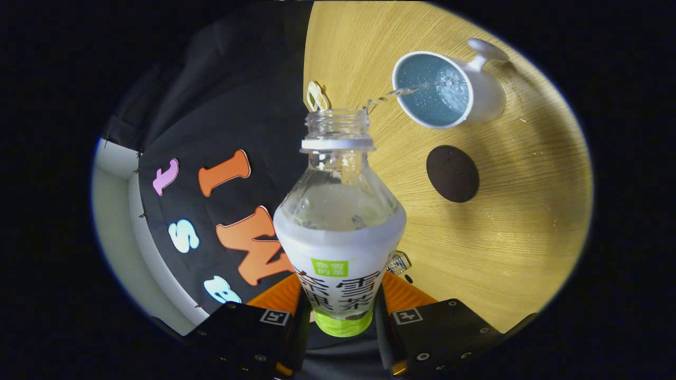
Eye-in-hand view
The camera sees the point at (388, 143) at a depth of 33.6 centimetres.
The camera is separated from the point at (323, 283) by 7.3 centimetres.
The camera is separated from the point at (317, 260) by 6.4 centimetres.
The photo places the point at (482, 210) at a depth of 19.6 centimetres.
The camera depth at the point at (264, 222) is 68.8 centimetres.
